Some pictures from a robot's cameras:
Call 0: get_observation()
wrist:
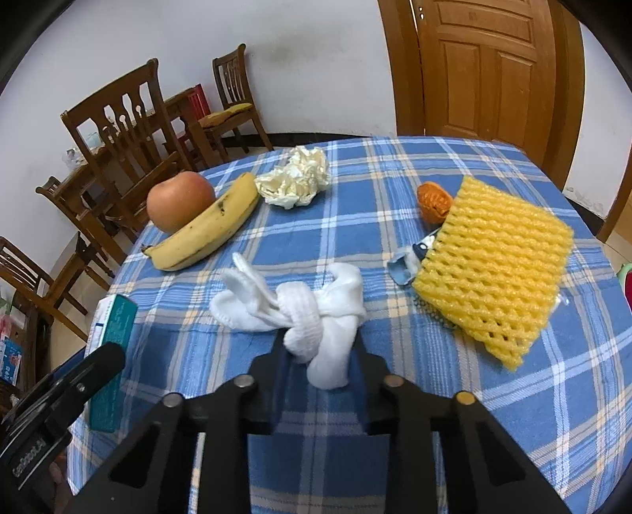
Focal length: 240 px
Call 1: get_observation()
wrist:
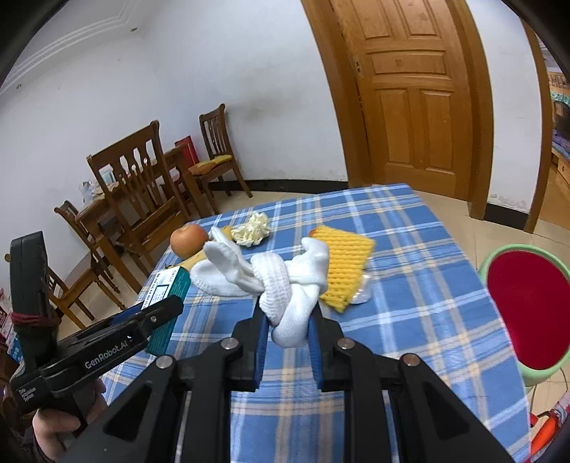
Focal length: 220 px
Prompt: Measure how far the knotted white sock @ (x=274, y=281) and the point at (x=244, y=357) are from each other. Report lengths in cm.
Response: 4.2 centimeters

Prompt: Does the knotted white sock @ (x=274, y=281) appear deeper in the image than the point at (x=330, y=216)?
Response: no

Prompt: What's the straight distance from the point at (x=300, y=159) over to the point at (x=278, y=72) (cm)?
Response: 69.7 centimeters

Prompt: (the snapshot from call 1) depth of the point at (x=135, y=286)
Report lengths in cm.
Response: 110.0 centimeters

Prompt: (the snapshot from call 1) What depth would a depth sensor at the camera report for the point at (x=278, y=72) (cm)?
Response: 113.3 centimeters

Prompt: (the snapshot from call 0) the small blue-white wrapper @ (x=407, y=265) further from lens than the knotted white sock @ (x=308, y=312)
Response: yes

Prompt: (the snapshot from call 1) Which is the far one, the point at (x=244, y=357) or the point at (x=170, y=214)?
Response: the point at (x=170, y=214)

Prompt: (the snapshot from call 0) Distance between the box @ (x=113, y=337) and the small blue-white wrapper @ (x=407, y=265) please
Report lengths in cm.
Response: 18.5 centimeters

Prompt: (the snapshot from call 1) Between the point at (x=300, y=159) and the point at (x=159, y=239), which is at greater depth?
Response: the point at (x=300, y=159)

